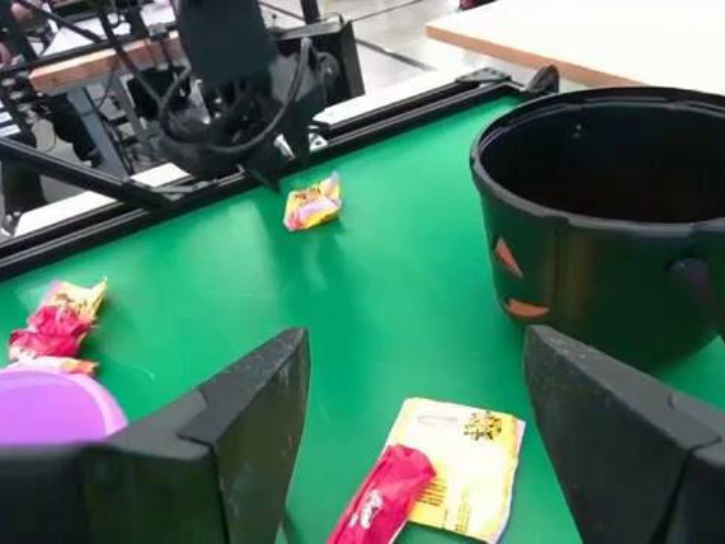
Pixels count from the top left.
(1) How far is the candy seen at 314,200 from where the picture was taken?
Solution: 0.541 m
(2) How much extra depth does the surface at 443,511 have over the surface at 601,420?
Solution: 0.191 m
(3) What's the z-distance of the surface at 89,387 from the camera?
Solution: 0.216 m
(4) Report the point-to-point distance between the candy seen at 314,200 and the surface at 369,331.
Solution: 0.202 m
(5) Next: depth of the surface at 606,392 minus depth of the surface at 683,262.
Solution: -0.150 m
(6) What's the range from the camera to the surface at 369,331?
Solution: 0.394 m
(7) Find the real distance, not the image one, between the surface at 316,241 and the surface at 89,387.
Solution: 0.314 m
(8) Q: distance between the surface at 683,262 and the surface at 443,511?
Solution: 0.177 m
